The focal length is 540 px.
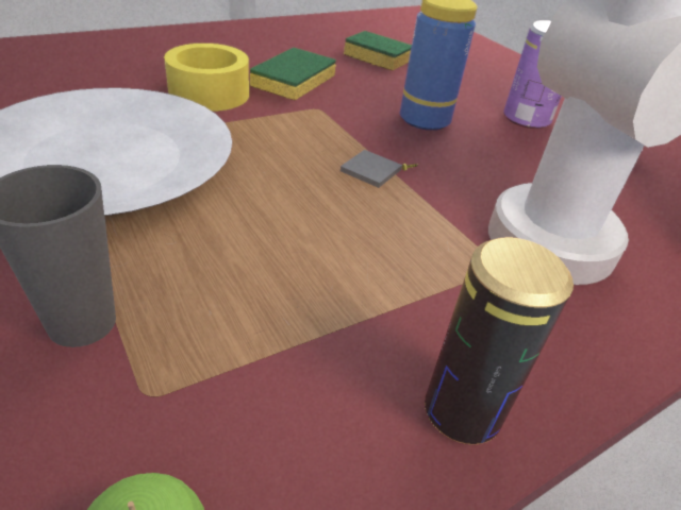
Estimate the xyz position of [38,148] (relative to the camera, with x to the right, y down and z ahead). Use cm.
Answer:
(-31.5, -11.2, 55.9)

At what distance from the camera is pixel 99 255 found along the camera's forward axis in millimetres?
340

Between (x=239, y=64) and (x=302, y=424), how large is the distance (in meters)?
0.490

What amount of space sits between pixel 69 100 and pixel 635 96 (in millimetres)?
577

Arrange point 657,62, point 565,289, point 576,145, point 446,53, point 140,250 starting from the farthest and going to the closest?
point 446,53 → point 140,250 → point 576,145 → point 657,62 → point 565,289

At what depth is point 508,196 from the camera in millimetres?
518

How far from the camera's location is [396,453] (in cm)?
33.6

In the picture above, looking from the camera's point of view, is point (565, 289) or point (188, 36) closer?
point (565, 289)

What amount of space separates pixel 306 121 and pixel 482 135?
22.7 centimetres

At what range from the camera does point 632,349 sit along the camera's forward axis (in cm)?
42.5

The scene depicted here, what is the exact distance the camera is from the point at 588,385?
1.289ft

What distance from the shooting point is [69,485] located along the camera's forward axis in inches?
11.87

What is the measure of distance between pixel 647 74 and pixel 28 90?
0.674m

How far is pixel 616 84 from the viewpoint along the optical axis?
372 mm

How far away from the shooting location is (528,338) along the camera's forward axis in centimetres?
27.6

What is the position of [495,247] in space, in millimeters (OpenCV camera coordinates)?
(83, -4, 288)

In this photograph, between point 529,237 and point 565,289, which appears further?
point 529,237
